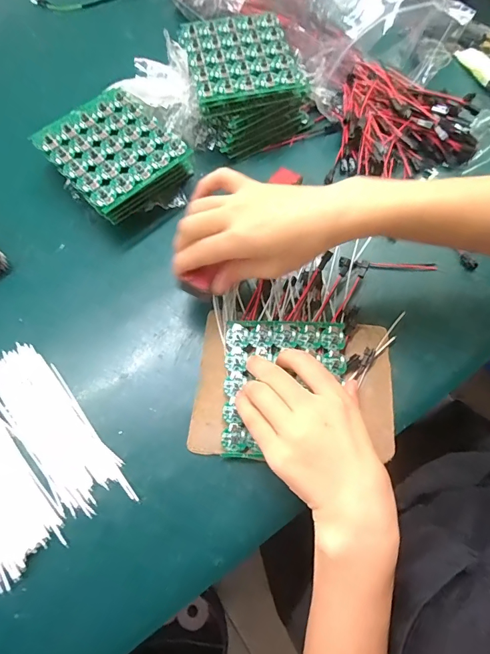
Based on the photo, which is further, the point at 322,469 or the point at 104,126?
the point at 104,126

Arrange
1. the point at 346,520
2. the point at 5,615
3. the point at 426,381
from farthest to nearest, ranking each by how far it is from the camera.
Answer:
the point at 426,381, the point at 5,615, the point at 346,520

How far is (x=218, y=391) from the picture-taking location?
0.35 m

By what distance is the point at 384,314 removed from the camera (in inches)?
15.16

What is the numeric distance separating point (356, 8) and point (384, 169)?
15.7 centimetres

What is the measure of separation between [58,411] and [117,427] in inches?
2.12

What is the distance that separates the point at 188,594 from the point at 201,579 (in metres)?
0.01

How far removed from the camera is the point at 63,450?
1.082 feet

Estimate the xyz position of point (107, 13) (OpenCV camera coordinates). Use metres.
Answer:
(-0.186, -0.424, 0.531)

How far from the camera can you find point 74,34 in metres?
0.53

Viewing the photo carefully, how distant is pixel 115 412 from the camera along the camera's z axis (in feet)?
1.12

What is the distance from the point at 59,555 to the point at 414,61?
674 mm

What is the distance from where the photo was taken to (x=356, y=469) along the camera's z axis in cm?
25.8

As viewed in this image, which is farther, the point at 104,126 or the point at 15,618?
the point at 104,126

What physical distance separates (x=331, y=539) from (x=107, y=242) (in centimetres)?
33.6

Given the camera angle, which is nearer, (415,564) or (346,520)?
(346,520)

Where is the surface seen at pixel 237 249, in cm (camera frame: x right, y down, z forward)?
(-0.5, -5.8, 29.3)

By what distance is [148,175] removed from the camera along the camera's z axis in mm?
380

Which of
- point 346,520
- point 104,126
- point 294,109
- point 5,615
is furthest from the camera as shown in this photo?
point 294,109

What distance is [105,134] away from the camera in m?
0.40

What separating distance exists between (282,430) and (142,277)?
214 millimetres

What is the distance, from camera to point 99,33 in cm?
52.6

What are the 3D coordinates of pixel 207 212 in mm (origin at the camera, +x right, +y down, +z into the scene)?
(-29, -89, 304)
